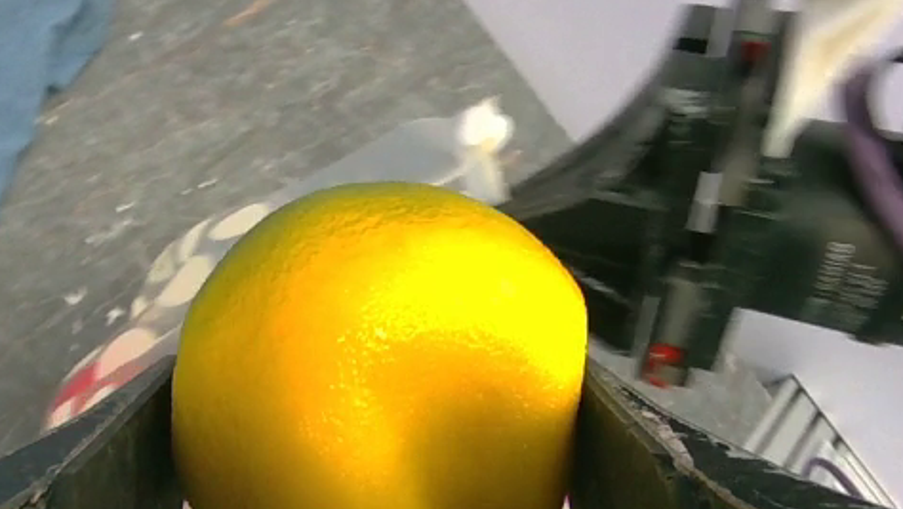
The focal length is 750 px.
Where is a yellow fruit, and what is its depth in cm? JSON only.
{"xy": [378, 380], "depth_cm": 10.2}
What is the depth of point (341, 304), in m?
0.10
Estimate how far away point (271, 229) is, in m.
0.12
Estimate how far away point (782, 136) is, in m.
0.18
